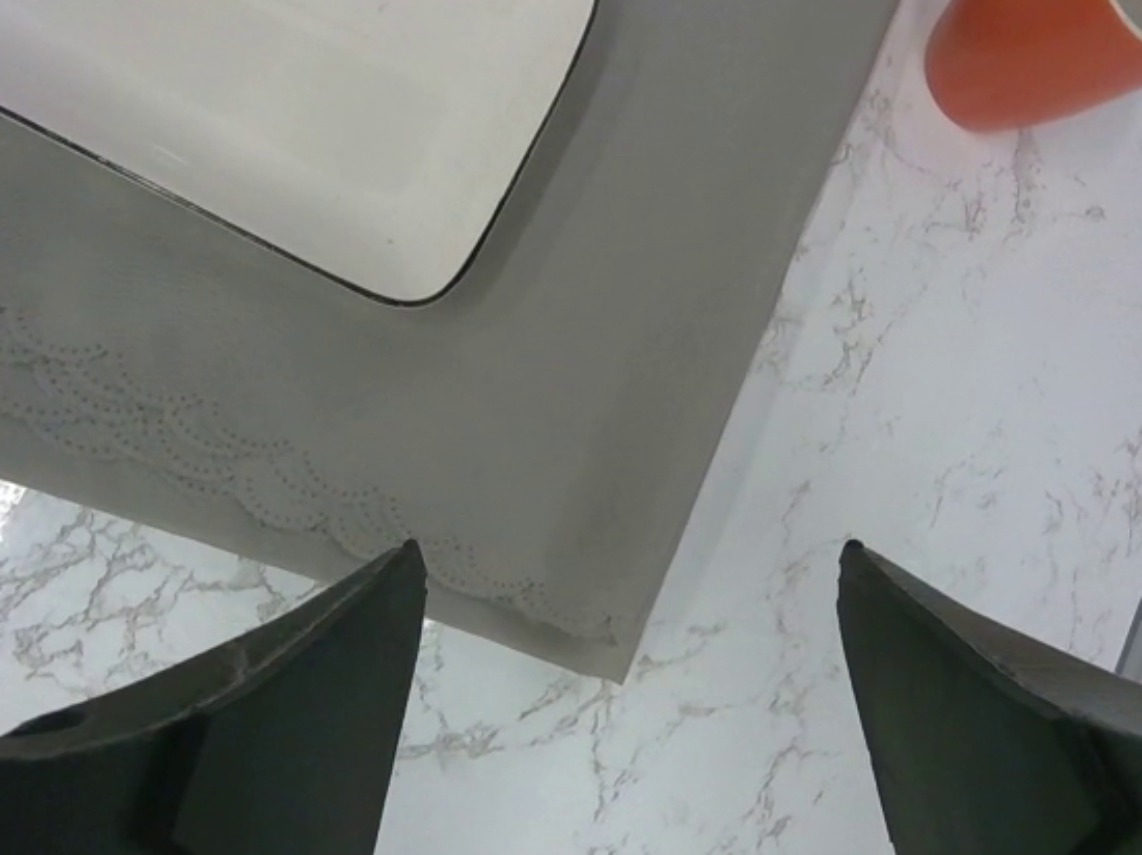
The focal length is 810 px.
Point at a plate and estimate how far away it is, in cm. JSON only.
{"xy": [345, 111], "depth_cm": 27.8}
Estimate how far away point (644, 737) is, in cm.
32.9
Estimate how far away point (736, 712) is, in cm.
34.1
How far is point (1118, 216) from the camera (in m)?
0.406
